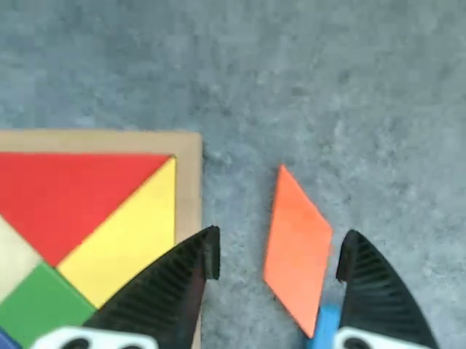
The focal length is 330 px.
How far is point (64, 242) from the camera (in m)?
0.139
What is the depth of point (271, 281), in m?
0.141
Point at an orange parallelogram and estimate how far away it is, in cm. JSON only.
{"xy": [298, 251], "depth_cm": 14.0}
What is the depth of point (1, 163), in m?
0.139
